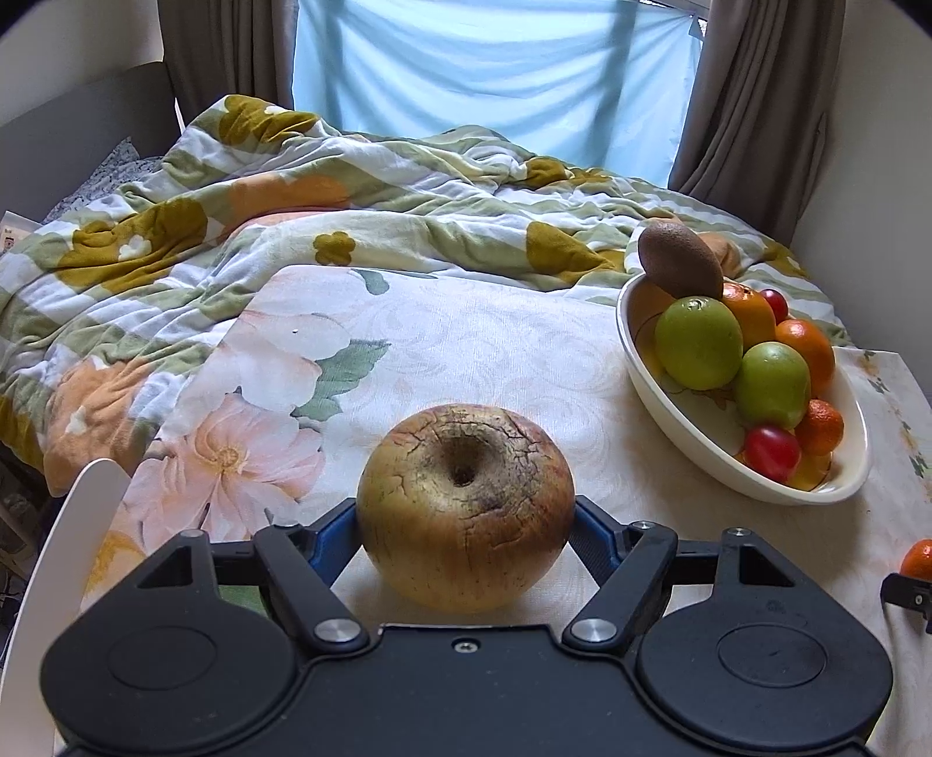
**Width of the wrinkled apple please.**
about 65 mm

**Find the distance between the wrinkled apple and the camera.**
about 117 mm

